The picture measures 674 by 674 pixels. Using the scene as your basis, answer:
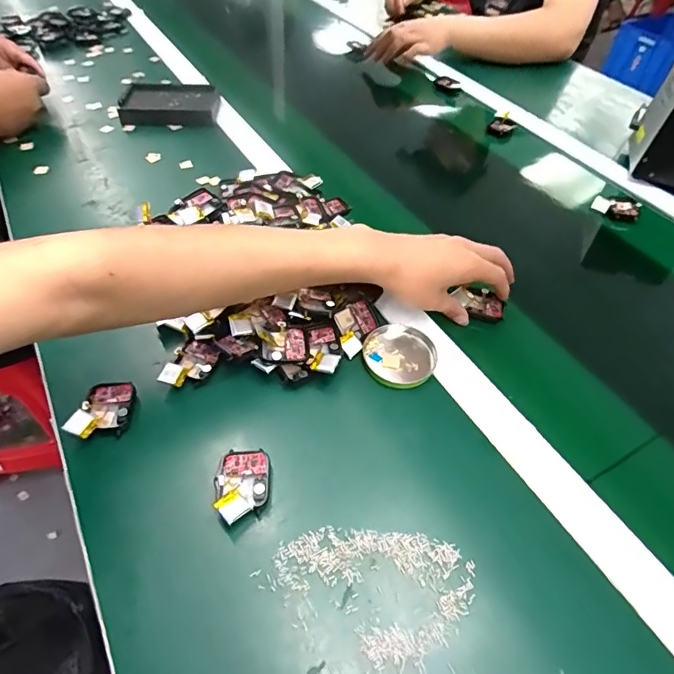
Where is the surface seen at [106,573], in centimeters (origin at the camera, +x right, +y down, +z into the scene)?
(-14.9, 15.3, 29.7)

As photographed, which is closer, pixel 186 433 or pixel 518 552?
pixel 518 552

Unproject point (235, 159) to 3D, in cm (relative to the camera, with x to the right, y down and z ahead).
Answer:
(-12.7, -22.4, 57.9)

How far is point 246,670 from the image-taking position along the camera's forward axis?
0.273m

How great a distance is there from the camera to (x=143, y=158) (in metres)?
0.621

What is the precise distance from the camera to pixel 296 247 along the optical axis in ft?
1.141

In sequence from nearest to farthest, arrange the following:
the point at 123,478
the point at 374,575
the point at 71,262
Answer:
the point at 71,262 → the point at 374,575 → the point at 123,478

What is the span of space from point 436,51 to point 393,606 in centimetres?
91.0

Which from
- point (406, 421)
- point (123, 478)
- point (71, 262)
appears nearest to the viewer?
point (71, 262)

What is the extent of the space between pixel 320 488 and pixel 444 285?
0.665 ft

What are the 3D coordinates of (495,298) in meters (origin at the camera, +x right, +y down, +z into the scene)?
(0.164, -0.040, 0.478)

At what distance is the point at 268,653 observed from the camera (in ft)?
0.913

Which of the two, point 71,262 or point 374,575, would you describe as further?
point 374,575

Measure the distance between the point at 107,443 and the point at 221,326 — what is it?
0.422 feet

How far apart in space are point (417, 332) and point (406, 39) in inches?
25.88

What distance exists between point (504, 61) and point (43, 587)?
112.2 centimetres

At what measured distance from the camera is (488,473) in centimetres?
34.8

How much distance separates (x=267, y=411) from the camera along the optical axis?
0.382 m

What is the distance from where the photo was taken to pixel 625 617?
0.924 feet

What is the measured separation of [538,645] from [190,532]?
234mm

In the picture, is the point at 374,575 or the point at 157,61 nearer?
the point at 374,575

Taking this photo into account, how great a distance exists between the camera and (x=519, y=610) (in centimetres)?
29.5

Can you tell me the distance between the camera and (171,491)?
337 millimetres
